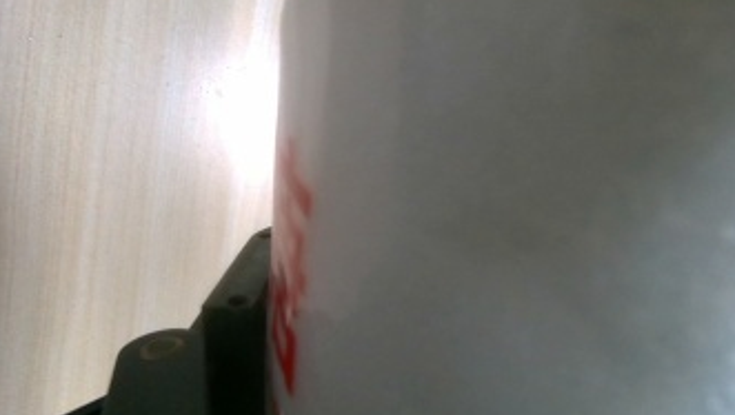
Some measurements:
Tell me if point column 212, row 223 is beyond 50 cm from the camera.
Nope
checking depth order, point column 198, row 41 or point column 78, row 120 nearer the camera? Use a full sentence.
In the depth comparison of point column 198, row 41 and point column 78, row 120, the closer one is point column 78, row 120.
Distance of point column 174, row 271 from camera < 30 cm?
Yep
